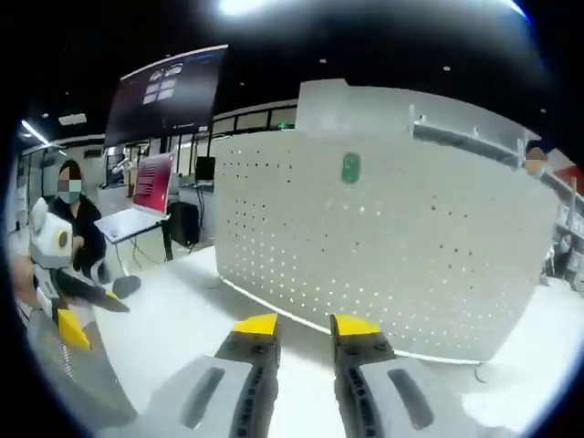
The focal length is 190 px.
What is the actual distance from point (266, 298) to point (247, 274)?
0.072 meters

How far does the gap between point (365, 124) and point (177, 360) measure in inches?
117.86

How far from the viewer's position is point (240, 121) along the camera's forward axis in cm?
400.7

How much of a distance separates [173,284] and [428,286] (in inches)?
22.56

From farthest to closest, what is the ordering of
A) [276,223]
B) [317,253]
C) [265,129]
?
[265,129], [276,223], [317,253]

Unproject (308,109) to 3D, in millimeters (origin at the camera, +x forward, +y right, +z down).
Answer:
(2587, 80, -1752)

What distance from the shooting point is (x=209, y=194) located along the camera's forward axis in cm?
220.2

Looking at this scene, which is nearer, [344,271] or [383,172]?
[383,172]

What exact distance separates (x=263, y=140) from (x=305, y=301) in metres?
0.318

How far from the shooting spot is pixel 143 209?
618 millimetres

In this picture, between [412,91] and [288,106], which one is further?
[288,106]

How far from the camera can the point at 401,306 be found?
0.265 metres

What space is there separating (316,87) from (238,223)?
2.992 m

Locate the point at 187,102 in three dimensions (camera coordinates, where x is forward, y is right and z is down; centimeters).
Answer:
(46.4, -39.0, -40.9)

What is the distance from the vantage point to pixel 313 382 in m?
0.228

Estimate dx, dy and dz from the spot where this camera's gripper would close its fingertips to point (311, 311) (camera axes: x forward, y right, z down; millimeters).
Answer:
(226, 4, 117)

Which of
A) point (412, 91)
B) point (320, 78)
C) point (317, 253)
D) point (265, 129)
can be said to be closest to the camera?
point (317, 253)

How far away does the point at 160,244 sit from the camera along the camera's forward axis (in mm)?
2161

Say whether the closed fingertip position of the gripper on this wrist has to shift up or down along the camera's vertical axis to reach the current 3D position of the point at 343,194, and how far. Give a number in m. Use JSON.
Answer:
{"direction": "up", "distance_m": 0.099}

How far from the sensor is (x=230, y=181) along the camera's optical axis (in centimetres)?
39.1

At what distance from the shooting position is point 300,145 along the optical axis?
0.972 ft

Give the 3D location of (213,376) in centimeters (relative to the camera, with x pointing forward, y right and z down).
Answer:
(4.5, -3.1, 5.2)

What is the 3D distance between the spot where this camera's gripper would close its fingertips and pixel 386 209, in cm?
18.0

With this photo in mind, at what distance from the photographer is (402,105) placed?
6.933ft

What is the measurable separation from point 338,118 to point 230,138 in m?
2.551

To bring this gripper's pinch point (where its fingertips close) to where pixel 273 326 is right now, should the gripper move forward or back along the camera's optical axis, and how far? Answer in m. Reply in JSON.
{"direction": "back", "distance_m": 0.041}

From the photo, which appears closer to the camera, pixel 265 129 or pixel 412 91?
pixel 412 91
